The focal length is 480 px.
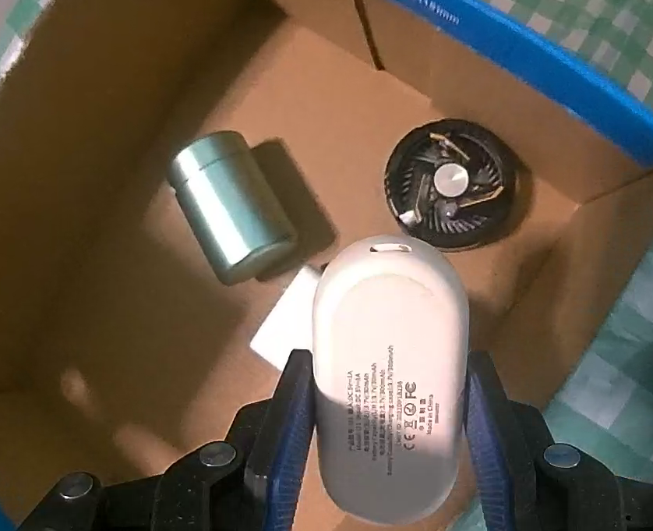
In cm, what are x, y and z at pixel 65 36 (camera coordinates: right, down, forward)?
(-11.7, -9.6, 17.0)

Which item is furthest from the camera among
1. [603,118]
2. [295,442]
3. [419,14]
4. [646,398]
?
[646,398]

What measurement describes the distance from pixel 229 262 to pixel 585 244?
0.149 metres

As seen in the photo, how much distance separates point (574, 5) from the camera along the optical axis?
1.678 feet

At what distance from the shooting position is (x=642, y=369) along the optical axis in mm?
206

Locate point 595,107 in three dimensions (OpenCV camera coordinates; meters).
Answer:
(0.080, -0.047, 0.122)

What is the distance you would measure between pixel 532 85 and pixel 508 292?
11.2 cm

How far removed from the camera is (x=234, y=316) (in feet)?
0.825

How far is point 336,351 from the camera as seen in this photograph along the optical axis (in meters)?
0.102

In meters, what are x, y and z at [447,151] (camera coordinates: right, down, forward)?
(0.052, -0.050, 0.201)

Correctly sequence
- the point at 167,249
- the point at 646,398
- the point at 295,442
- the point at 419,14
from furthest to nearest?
the point at 167,249 > the point at 646,398 > the point at 419,14 > the point at 295,442

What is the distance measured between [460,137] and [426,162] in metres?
0.019

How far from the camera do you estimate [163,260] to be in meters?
0.261

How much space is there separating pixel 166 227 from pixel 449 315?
0.202 m

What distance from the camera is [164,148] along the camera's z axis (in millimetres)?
263

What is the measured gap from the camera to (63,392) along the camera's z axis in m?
0.277

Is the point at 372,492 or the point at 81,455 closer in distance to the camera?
the point at 372,492

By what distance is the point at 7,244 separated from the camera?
0.212 meters

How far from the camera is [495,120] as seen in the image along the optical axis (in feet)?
0.622

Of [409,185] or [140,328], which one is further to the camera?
[140,328]

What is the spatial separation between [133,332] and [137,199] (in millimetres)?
77

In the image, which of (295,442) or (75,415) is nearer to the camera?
(295,442)

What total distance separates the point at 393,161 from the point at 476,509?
18.2 cm
